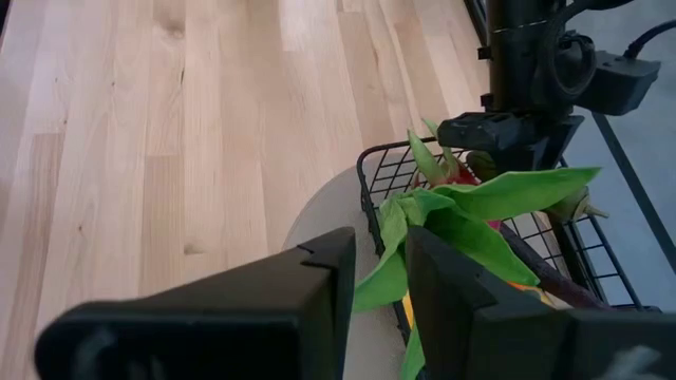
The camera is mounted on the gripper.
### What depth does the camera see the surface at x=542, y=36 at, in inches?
Looks like 9.7 inches.

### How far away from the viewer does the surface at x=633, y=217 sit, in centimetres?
It's 140.4 centimetres away.

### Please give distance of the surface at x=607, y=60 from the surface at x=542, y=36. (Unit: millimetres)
~52 millimetres

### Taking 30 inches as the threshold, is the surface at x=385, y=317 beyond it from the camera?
no

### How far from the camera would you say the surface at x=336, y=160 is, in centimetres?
46.6 centimetres.

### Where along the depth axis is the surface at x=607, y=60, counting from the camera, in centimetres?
Estimated at 24.8 centimetres.

